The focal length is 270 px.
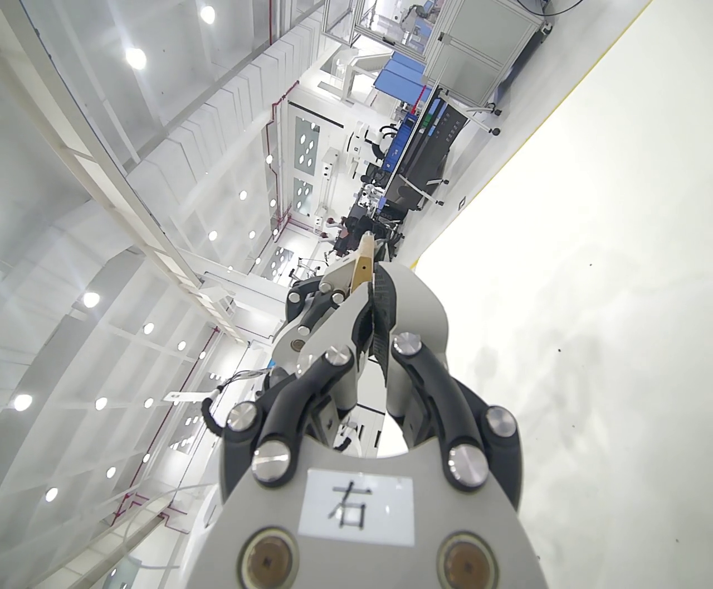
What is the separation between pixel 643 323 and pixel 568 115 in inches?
11.66

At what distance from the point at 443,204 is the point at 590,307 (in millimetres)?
3270

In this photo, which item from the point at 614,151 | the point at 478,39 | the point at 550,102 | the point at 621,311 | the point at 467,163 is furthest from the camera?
the point at 467,163

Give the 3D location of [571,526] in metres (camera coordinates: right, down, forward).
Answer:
(0.150, 0.176, 0.163)

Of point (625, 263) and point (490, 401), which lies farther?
point (490, 401)

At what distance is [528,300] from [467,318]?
11.5cm

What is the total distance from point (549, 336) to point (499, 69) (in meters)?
3.195

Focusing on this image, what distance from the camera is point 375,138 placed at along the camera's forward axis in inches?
156.30

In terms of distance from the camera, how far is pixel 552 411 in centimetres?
21.5

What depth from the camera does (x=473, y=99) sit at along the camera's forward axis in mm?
2732

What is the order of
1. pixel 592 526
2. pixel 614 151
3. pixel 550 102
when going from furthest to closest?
pixel 550 102
pixel 614 151
pixel 592 526

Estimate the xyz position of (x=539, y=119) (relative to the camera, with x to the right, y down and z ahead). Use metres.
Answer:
(1.239, -1.053, 1.742)

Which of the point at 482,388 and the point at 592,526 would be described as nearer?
the point at 592,526

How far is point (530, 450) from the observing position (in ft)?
0.720

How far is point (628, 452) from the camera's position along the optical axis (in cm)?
15.2

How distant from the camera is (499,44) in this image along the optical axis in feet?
7.465

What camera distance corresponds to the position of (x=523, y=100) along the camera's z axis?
6.885 ft

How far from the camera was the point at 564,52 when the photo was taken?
66.92 inches

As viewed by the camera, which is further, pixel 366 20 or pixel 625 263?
pixel 366 20

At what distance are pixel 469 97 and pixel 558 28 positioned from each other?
92.6 cm

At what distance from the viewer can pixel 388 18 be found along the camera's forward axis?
8.544ft

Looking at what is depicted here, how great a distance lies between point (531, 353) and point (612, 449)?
10.7cm

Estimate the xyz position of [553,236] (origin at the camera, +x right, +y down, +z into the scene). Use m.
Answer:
(0.217, -0.043, 0.286)
